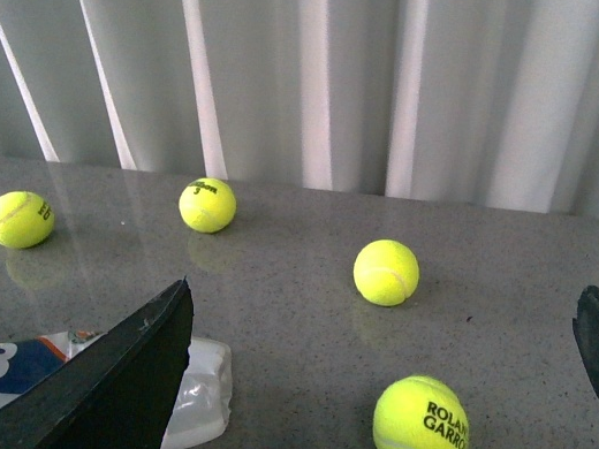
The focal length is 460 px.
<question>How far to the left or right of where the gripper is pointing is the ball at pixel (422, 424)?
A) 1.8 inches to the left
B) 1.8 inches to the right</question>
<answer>B</answer>
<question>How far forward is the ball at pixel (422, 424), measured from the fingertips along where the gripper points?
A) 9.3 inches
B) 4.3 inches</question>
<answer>B</answer>
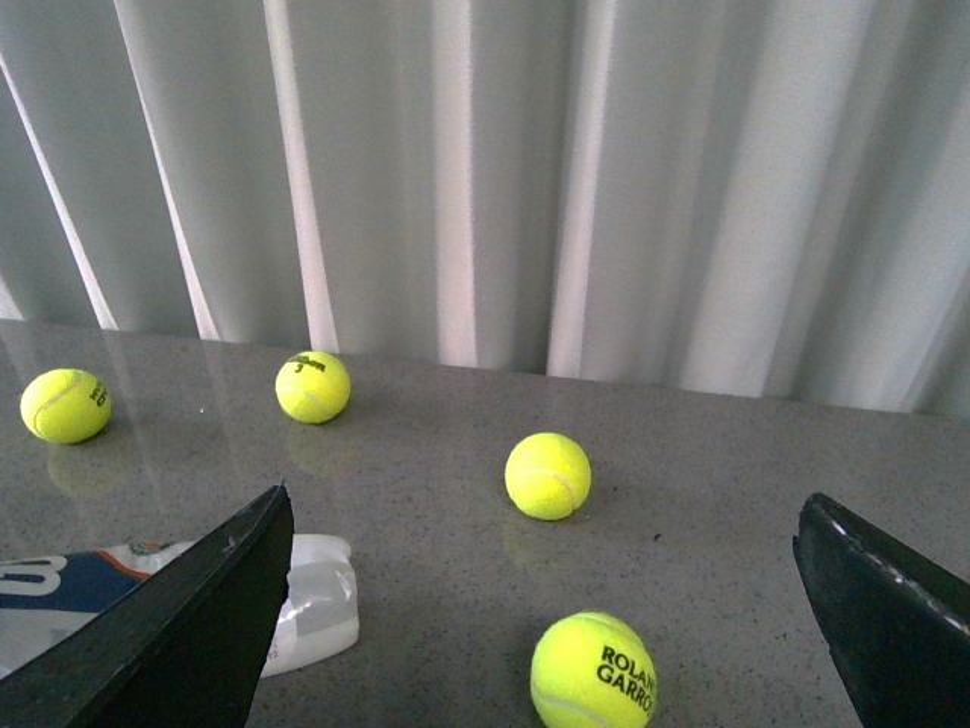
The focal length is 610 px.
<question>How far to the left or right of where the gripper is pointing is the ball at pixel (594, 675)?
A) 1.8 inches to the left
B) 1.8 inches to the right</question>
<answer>B</answer>
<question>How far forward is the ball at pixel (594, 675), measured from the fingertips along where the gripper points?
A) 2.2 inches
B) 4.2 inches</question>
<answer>B</answer>
